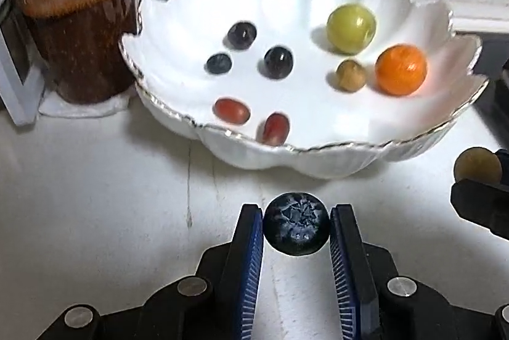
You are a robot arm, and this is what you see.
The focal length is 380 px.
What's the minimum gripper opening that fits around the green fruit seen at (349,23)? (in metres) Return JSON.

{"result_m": 0.049}

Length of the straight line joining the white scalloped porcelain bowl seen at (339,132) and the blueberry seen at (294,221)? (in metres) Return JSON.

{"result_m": 0.177}

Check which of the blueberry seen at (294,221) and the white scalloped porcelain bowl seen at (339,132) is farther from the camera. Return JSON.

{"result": "white scalloped porcelain bowl"}

